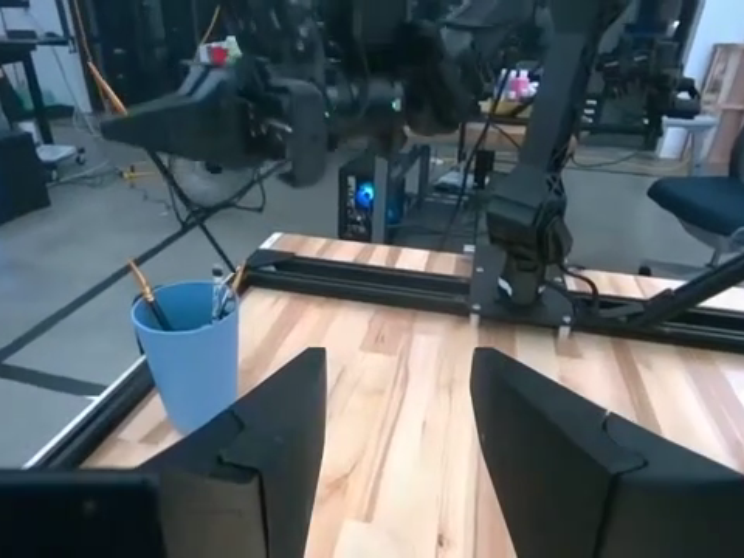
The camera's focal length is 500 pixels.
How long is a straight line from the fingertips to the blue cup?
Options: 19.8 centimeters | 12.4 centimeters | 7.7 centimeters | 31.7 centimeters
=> 31.7 centimeters
